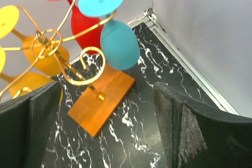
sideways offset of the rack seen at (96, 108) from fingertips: left: 43 mm
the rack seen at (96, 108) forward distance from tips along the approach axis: 152 mm
